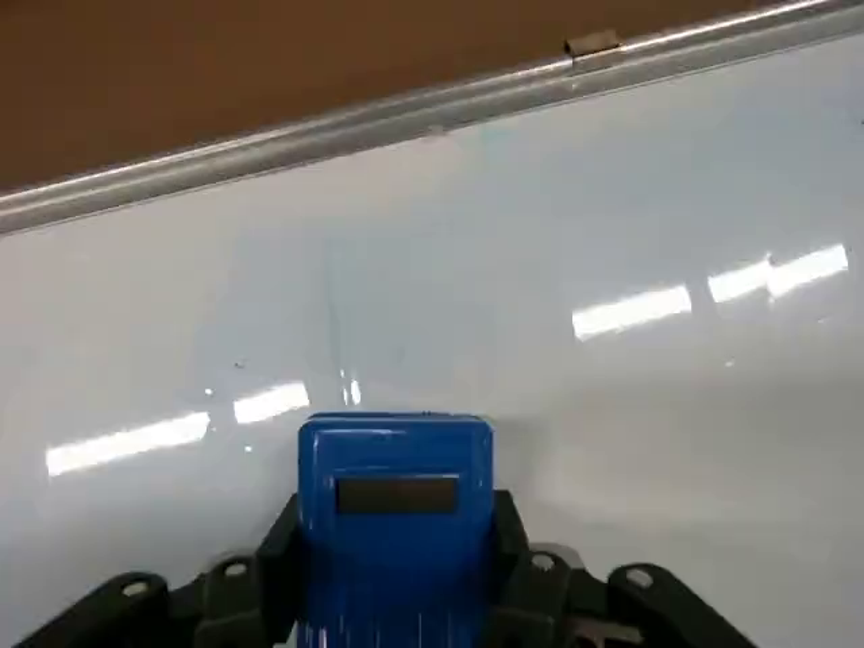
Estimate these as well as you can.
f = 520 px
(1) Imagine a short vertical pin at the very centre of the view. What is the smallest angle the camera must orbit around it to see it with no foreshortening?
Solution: 79 degrees
